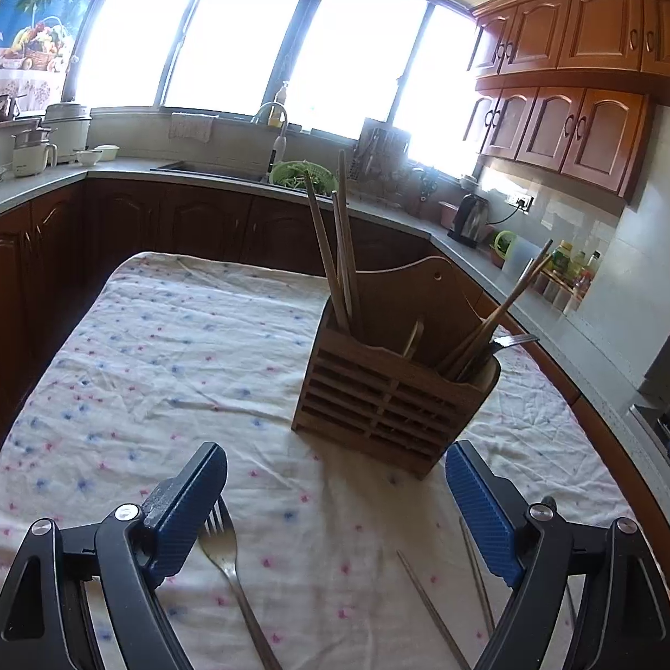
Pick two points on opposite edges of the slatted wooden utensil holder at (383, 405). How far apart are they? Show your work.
Actual span ≈ 19.0 cm
Edges: (368, 454), (443, 259)
Apparent span = sqrt((443 - 368)^2 + (454 - 259)^2) = 209 px
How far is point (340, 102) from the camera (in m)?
1.471
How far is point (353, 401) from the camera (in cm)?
28.5
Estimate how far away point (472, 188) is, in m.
1.738
